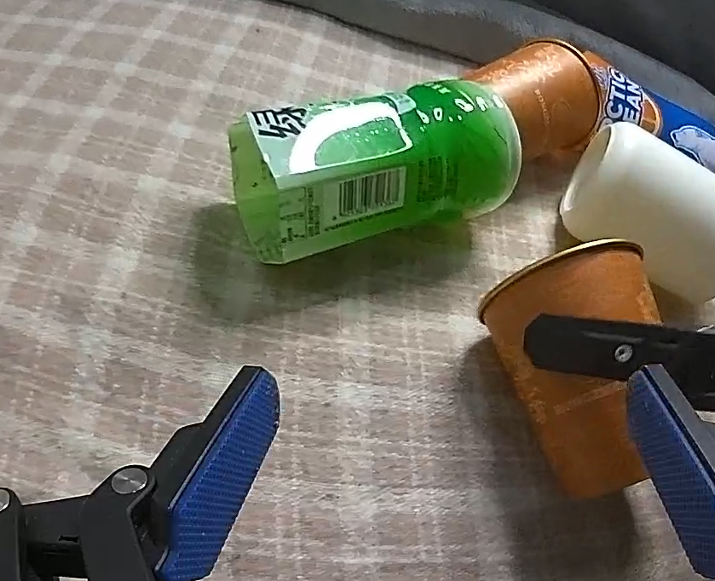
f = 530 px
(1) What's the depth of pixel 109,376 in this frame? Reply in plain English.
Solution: Approximately 0.169 m.
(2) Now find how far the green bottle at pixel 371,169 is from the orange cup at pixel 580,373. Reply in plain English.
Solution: 0.101 m
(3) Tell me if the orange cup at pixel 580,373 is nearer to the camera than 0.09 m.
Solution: Nope.
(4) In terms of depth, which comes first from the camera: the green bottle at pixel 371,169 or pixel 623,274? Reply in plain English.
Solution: Pretty sure it's pixel 623,274.
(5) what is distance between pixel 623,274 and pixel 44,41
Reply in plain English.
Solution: Best guess: 0.325 m.
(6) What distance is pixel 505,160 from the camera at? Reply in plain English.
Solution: The camera is 0.211 m from pixel 505,160.
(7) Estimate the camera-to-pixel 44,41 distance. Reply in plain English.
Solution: 0.247 m.
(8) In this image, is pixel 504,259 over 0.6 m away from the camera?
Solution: Nope.
